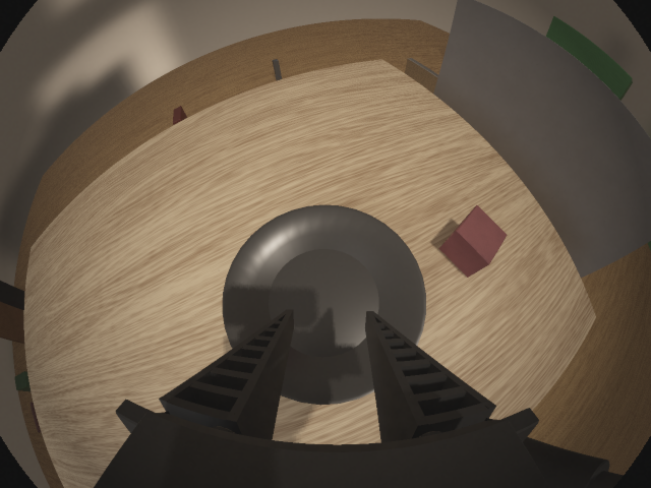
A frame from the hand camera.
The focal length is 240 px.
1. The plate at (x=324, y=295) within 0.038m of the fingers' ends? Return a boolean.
False
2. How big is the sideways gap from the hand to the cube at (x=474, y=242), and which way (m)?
0.115 right
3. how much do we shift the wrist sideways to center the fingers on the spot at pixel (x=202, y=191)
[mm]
148 left
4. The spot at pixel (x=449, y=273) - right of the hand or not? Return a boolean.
True
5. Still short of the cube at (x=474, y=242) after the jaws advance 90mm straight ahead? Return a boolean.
False
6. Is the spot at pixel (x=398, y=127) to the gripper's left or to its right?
right
